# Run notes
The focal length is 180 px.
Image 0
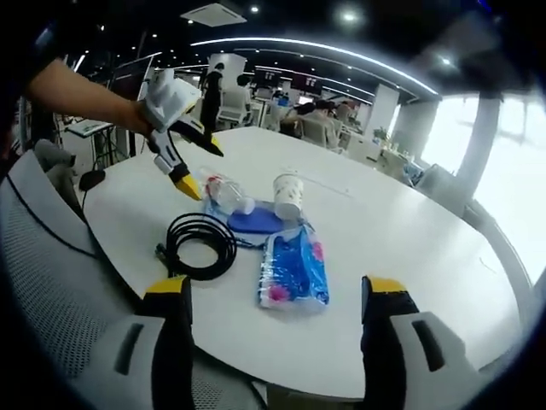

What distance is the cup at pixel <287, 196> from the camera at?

around 35.6 cm

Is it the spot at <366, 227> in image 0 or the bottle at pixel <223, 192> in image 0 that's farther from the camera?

the spot at <366, 227> in image 0

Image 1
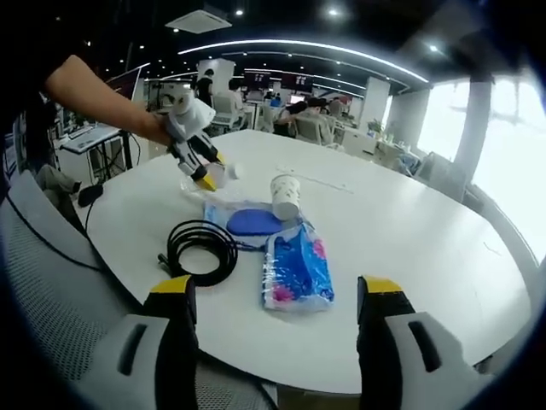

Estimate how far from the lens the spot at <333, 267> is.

around 29.5 cm

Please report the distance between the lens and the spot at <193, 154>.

around 30.1 cm

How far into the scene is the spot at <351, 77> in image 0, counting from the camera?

around 421.8 cm

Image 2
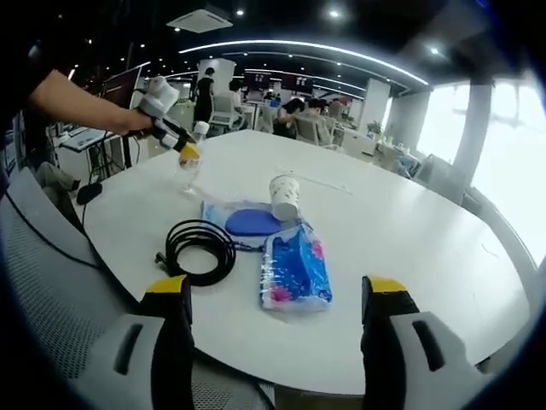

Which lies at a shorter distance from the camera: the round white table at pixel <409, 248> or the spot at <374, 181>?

the round white table at pixel <409, 248>

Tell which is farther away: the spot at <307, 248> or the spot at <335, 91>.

the spot at <335, 91>

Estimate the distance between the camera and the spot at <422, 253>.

around 35.5 cm

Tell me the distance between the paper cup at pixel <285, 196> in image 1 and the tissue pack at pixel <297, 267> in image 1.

around 15.0 cm

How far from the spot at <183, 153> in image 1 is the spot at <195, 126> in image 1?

around 5.7 cm

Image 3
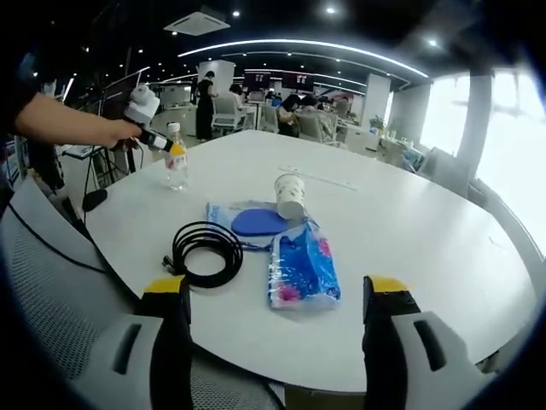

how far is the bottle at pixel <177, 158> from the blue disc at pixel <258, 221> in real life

around 26.0 cm

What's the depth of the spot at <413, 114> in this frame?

around 340.9 cm

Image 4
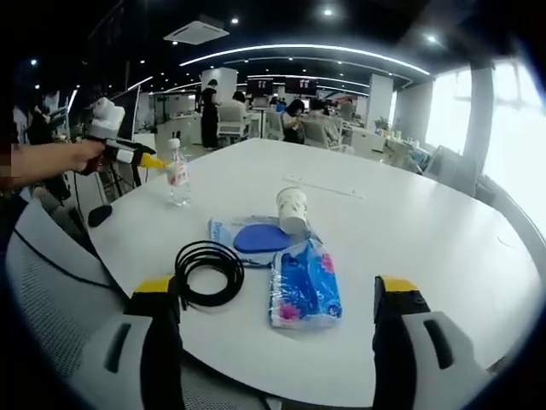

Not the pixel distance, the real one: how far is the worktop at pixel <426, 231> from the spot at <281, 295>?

around 48.6 cm

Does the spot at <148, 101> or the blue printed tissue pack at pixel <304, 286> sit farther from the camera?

the spot at <148, 101>

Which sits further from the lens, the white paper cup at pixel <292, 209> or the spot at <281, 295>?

the white paper cup at pixel <292, 209>

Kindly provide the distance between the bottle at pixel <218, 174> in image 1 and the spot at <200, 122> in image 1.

around 12.8 cm

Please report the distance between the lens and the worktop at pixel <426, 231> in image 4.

around 40.4 cm

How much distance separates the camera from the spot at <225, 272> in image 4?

around 28.3 cm

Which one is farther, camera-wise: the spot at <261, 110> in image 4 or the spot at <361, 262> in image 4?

the spot at <261, 110> in image 4

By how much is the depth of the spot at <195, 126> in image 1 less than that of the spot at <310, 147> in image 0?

79.8 cm

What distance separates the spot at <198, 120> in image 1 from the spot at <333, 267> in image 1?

around 33.7 cm

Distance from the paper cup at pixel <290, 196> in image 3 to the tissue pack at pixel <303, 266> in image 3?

around 14.7 cm

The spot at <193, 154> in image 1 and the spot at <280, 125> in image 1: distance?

around 234.6 cm

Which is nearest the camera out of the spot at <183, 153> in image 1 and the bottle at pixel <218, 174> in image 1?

the spot at <183, 153> in image 1

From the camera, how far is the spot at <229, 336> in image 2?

around 17.1 cm

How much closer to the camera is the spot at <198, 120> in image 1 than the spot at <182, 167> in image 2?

12.2 cm

